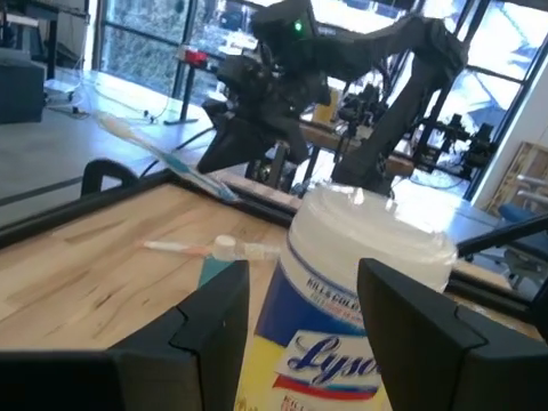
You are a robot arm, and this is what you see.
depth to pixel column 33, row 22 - 124.9 inches
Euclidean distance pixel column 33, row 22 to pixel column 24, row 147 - 48.7 inches
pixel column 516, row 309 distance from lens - 24.6 inches
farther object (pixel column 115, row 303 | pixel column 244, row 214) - pixel column 244, row 214
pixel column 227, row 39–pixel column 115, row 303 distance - 185.2 inches
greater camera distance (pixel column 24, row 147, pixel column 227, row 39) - pixel column 227, row 39
